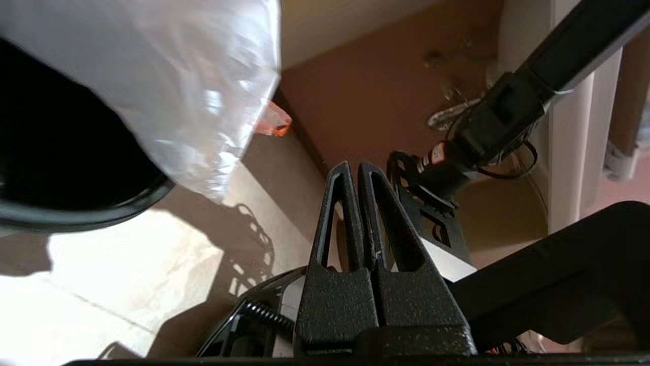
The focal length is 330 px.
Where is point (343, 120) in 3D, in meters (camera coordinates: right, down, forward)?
(0.068, -0.230, 1.097)

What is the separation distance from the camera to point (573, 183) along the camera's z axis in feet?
2.542

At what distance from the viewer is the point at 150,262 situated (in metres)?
0.467

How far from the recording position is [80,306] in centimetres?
37.4

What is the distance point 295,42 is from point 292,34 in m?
0.018

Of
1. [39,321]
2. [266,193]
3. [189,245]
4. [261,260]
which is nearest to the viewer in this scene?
[39,321]

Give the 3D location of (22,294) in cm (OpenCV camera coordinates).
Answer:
(-29.9, 10.4, 33.4)

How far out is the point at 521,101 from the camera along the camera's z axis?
467 millimetres

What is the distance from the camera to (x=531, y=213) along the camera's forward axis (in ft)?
3.319

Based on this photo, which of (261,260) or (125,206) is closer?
(125,206)

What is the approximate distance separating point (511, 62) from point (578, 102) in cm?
22.8

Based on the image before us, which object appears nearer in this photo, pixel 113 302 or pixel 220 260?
pixel 113 302

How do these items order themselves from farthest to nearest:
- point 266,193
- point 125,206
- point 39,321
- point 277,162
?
point 277,162 → point 266,193 → point 39,321 → point 125,206

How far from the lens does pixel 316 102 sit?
107.4 centimetres

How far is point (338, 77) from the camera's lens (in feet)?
3.318

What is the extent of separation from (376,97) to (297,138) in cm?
29.0

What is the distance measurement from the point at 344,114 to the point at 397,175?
1.905 feet

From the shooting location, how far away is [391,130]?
3.574ft

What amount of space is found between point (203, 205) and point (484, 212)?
88.0cm

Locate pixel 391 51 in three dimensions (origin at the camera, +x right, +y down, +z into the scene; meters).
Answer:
(0.195, -0.394, 0.941)

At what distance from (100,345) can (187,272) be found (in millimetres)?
155

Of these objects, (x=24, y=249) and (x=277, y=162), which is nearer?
(x=24, y=249)

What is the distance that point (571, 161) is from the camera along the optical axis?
72.5 cm
